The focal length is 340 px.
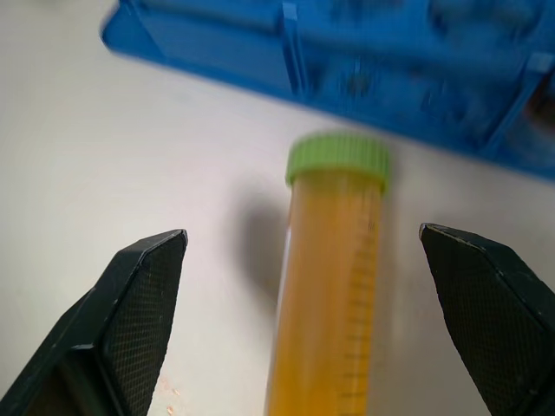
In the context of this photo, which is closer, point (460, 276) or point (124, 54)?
point (460, 276)

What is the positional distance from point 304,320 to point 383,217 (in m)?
0.051

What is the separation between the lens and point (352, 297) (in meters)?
0.099

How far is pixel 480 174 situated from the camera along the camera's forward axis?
0.127 metres

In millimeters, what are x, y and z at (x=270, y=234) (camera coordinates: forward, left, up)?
(136, 1, -11)

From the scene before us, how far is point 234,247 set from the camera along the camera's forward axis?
0.449 feet

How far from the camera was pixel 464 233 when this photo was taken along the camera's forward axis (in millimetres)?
86

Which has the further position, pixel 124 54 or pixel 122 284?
pixel 124 54

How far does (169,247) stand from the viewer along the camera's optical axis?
0.286ft

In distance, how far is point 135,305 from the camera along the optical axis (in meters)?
0.067

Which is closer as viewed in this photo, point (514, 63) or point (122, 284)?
point (122, 284)

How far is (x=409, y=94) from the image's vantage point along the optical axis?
4.65 inches

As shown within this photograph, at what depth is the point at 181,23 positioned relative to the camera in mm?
130

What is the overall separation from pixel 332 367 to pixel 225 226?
6.9 cm

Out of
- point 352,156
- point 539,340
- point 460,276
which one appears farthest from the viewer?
point 352,156

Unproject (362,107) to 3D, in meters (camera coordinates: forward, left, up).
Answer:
(0.133, -0.035, 0.039)

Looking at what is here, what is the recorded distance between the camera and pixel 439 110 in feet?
0.389

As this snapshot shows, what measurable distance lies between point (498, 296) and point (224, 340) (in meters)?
0.091

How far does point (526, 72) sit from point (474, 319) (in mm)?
65

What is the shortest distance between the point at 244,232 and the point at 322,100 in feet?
0.205

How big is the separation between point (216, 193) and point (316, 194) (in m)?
0.053

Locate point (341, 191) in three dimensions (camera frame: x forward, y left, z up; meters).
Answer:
(0.107, -0.021, 0.005)

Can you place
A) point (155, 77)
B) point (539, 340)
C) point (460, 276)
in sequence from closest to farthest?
1. point (539, 340)
2. point (460, 276)
3. point (155, 77)
